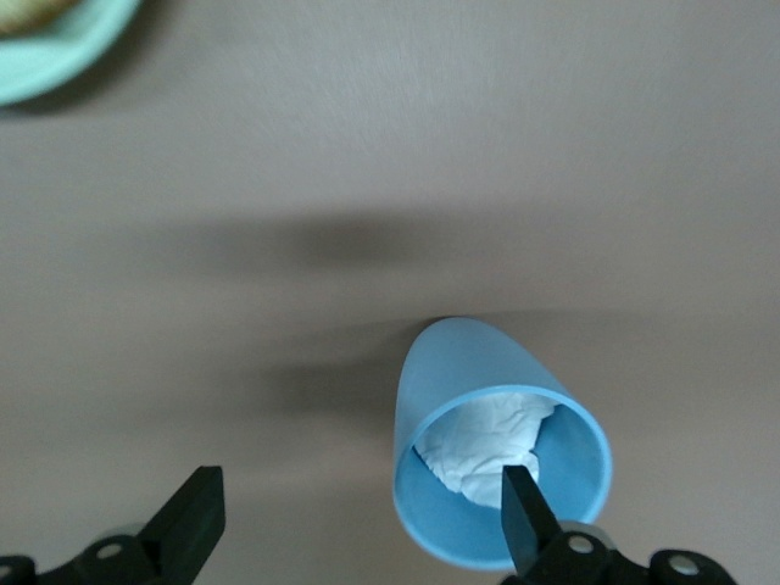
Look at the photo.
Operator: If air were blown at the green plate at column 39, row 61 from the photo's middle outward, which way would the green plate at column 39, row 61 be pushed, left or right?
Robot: Left
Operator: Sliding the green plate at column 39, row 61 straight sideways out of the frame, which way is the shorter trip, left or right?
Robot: Left
